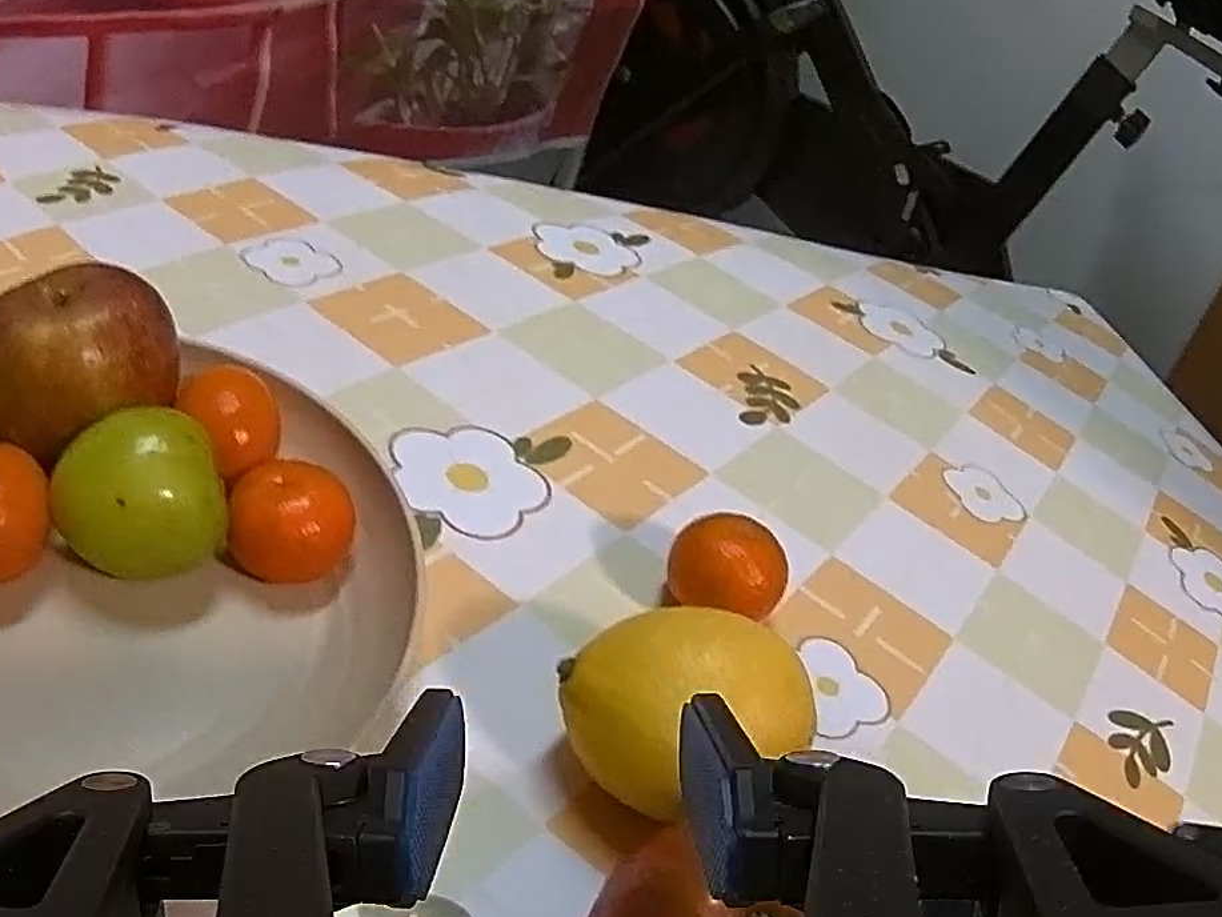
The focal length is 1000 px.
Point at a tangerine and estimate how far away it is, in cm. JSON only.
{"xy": [728, 563], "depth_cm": 29.5}
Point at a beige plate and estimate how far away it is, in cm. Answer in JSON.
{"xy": [81, 713], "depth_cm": 22.2}
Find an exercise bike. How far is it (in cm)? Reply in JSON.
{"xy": [846, 72], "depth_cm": 125.0}
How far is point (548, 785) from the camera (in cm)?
25.2
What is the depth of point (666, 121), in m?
1.44
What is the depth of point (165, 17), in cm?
81.0
